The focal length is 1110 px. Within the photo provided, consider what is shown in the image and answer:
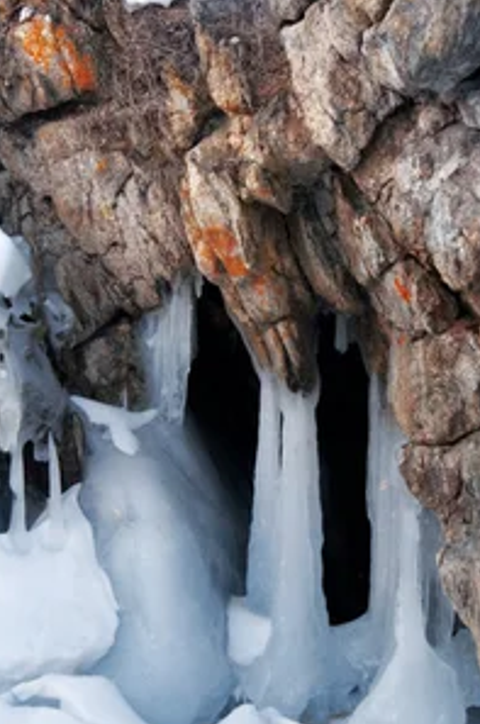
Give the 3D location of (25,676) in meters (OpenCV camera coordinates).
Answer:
(-1.75, 2.57, 9.14)

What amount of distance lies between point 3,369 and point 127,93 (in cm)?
259

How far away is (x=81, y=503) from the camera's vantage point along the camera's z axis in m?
10.0

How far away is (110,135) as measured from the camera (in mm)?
9753

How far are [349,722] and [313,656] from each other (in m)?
0.86

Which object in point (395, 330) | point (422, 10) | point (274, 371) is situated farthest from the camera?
point (274, 371)

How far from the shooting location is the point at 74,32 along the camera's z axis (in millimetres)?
9664

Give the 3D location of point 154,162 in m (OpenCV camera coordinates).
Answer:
(-0.72, -1.70, 9.57)

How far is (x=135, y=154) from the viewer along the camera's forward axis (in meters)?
9.68

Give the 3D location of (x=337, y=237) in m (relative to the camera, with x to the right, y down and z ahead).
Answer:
(0.75, -0.95, 8.45)

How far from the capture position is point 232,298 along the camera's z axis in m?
9.11

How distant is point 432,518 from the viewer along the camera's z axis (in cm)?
861

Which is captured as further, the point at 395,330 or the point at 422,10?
the point at 395,330

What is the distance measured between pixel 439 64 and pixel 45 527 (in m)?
5.48

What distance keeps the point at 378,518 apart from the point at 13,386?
3.35m

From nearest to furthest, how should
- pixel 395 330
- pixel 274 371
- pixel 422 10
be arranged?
pixel 422 10 < pixel 395 330 < pixel 274 371

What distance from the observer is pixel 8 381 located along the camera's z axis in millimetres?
9741

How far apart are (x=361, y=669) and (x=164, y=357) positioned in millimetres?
3322

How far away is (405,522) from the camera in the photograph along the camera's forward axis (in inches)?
342

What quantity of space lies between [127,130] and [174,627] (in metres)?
4.27

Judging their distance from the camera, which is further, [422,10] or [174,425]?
[174,425]

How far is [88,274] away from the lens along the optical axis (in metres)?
10.2

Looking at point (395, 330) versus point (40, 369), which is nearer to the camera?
point (395, 330)
